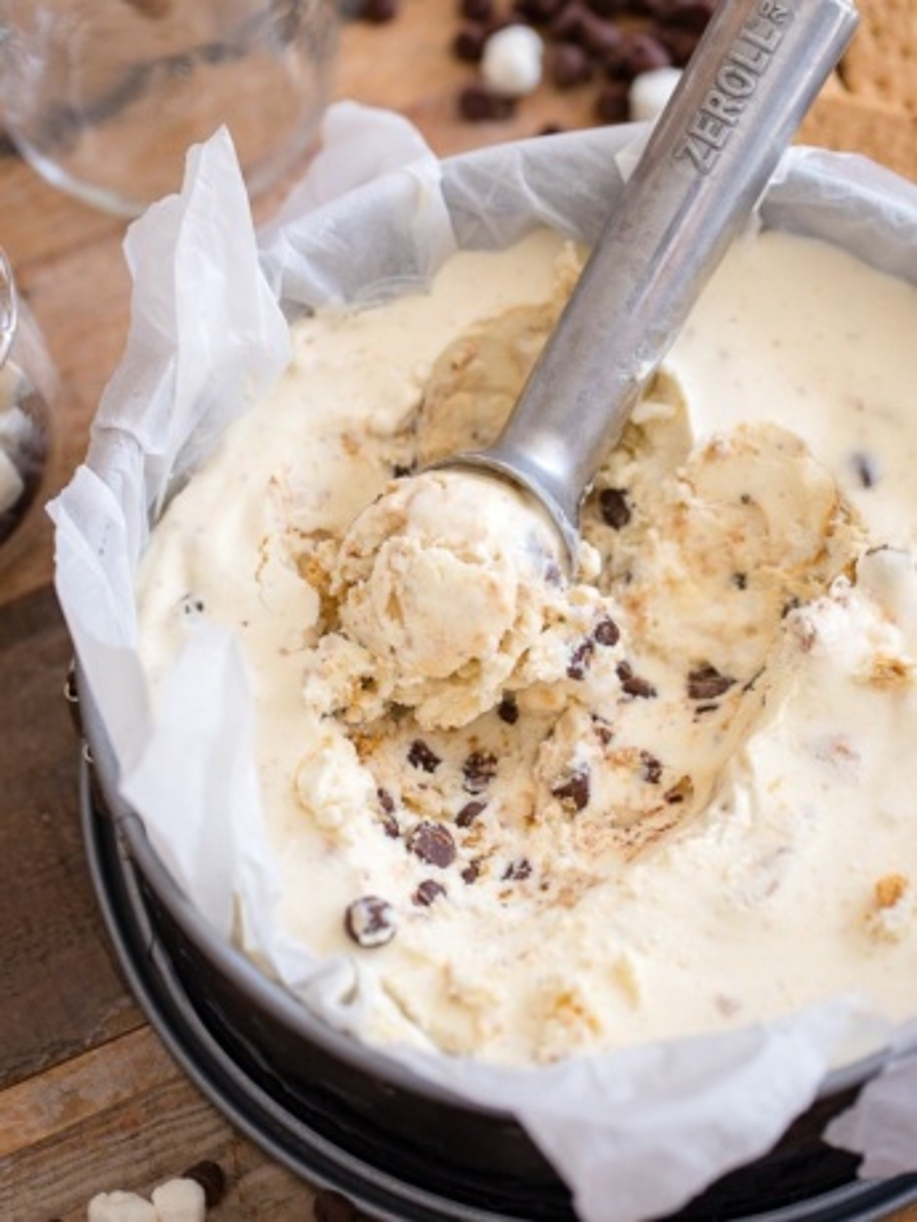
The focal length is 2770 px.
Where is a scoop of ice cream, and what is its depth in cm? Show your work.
Position in the image: (447, 591)
Edge pixels: (410, 705), (485, 476)
Size in pixels = √((485 - 410)² + (705 - 476)²) = 241 px
True size ≈ 5.4 cm
Distance = focal length · true size / size in pixels = 2770 · 5.4 / 241 = 62.1 cm
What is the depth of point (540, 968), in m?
0.59
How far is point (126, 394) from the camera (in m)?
0.64
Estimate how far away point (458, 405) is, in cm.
68.3
